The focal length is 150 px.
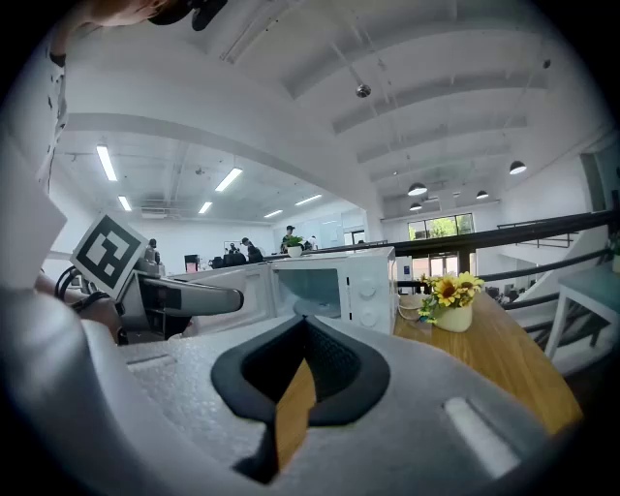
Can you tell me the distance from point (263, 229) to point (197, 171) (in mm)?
4035

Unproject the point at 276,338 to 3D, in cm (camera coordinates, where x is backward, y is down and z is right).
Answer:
(-7.4, 5.3, -1.8)

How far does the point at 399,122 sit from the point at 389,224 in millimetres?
3900

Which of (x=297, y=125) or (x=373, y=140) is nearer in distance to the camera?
(x=297, y=125)

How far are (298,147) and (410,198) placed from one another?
5284 mm

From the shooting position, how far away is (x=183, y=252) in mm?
4450

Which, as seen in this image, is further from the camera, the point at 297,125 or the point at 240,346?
the point at 297,125

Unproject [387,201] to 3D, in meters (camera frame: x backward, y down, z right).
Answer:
(-5.601, -1.883, 3.290)

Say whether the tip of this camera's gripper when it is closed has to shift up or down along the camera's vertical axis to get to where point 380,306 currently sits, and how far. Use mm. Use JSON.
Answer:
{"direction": "down", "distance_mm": 86}

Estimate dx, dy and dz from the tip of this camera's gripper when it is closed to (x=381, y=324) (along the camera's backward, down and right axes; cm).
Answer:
(-19.4, 13.2, 17.7)

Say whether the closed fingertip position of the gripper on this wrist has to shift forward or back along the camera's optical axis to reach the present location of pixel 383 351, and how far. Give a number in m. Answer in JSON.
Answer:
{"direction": "back", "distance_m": 0.049}

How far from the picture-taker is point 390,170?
4.084 meters

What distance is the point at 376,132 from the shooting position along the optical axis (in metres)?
2.812

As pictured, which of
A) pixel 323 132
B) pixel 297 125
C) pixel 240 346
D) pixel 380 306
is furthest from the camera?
pixel 323 132

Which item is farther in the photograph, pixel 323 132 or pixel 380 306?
pixel 323 132

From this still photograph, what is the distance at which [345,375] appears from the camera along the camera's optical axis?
0.060 meters

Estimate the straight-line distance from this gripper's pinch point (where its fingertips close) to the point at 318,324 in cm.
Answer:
2.0

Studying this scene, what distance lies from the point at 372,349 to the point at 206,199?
5.836m

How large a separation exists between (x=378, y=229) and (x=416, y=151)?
3.064 m

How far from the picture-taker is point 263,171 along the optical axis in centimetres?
368.7

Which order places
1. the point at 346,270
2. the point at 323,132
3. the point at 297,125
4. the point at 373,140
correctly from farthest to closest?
the point at 373,140, the point at 323,132, the point at 297,125, the point at 346,270

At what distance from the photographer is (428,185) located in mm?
4452

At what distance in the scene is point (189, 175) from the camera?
3.126 metres

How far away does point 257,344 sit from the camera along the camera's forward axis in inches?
2.55

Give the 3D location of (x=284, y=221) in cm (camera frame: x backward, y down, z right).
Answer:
(-621.7, -105.2, -105.4)

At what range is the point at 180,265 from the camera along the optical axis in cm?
425.7

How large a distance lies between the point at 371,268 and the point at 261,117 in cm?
208.6
